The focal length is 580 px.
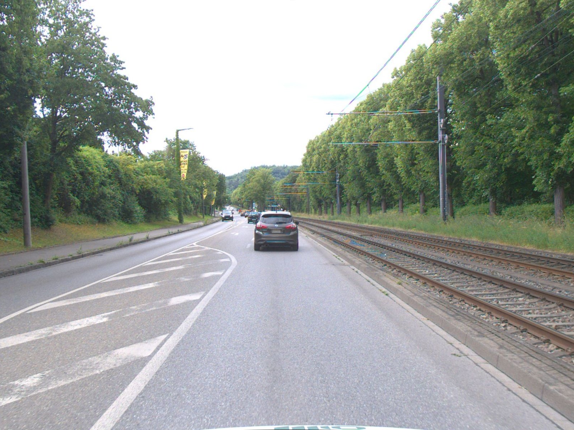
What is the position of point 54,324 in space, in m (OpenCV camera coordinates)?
(-3.27, 1.47, 8.17)

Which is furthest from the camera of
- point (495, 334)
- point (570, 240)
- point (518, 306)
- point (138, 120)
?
point (138, 120)

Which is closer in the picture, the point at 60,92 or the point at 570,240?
the point at 570,240

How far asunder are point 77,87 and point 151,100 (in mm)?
5018

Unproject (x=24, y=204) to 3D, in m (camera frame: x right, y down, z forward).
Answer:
(-13.01, -0.52, 28.80)

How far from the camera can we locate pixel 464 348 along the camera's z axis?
6.65 m

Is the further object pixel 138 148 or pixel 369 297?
pixel 138 148

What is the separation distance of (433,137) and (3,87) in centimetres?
3425

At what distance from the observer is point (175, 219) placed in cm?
7498

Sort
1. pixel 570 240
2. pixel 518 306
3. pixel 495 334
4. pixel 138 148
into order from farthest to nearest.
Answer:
1. pixel 138 148
2. pixel 570 240
3. pixel 518 306
4. pixel 495 334

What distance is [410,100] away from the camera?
44.0 metres

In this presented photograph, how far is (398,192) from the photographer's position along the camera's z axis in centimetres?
5870

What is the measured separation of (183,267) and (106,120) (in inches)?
628

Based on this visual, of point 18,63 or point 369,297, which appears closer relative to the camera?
point 369,297

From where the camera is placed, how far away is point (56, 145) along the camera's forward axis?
102ft

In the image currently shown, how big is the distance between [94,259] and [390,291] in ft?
43.0

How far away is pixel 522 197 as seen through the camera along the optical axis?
122ft

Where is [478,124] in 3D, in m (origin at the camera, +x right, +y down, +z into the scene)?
(11.70, -5.29, 35.33)

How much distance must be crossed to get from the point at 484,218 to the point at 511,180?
12.9 feet

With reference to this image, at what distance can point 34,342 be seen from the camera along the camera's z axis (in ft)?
22.8

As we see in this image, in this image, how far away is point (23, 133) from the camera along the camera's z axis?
735 inches

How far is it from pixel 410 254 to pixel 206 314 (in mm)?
13485

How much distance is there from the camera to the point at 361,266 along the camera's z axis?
15719 mm
